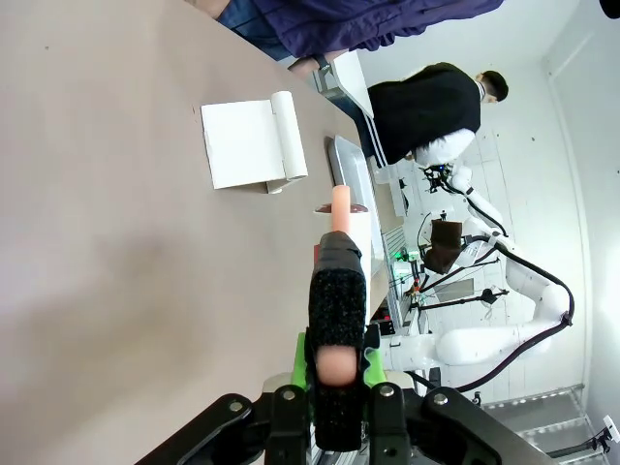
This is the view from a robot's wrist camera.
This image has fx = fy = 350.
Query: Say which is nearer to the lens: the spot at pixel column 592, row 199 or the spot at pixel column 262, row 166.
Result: It's the spot at pixel column 262, row 166.
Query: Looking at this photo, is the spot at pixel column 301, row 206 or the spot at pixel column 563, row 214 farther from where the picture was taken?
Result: It's the spot at pixel column 563, row 214.
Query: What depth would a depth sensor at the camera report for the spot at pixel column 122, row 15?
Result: The spot at pixel column 122, row 15 sits about 0.290 meters away.
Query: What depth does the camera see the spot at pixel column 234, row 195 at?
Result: The depth is 0.447 meters.
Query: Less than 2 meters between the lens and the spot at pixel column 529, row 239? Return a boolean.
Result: false
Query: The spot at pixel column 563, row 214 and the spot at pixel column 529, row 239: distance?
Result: Best guess: 0.551 meters.
